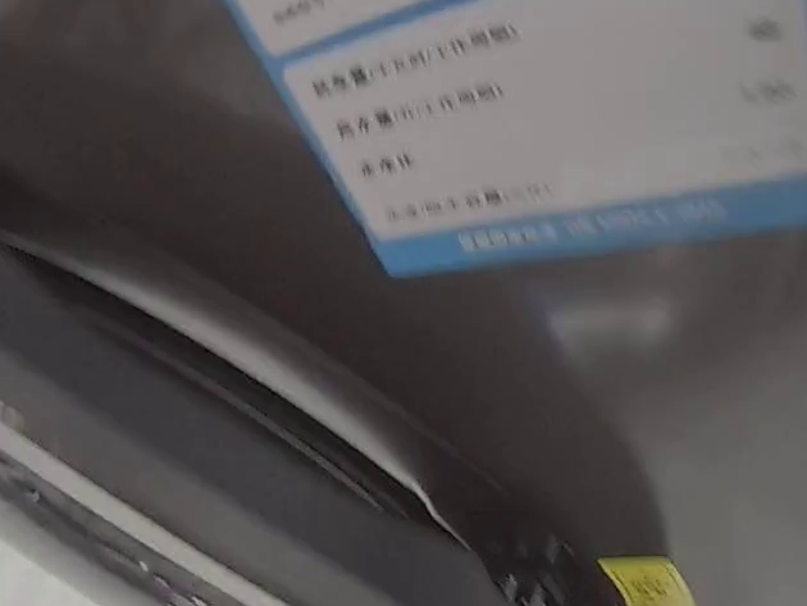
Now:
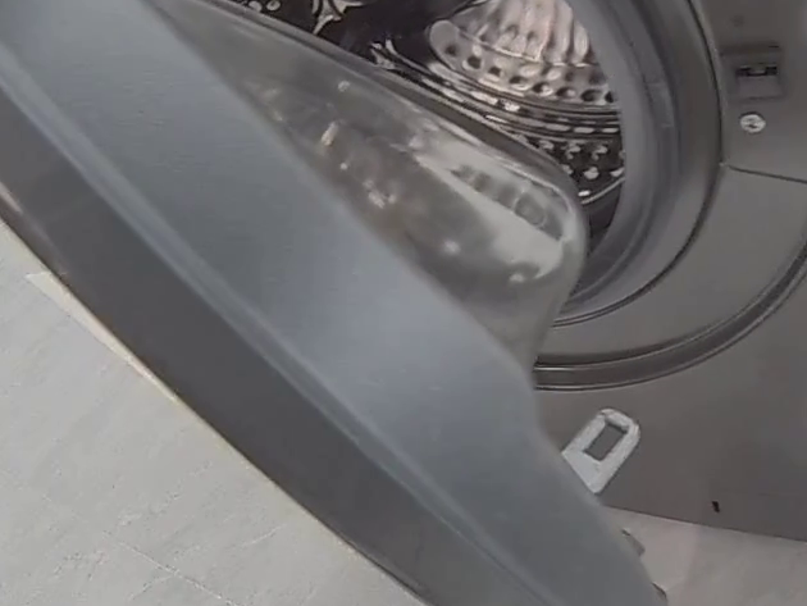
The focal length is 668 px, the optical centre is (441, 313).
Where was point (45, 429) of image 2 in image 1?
out of view
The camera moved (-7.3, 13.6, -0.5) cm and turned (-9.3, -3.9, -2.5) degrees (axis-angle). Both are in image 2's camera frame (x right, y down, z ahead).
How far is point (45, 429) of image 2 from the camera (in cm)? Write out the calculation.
Same point in image 1: out of view, so can't triangulate
Depth by eye: about 119.2 cm
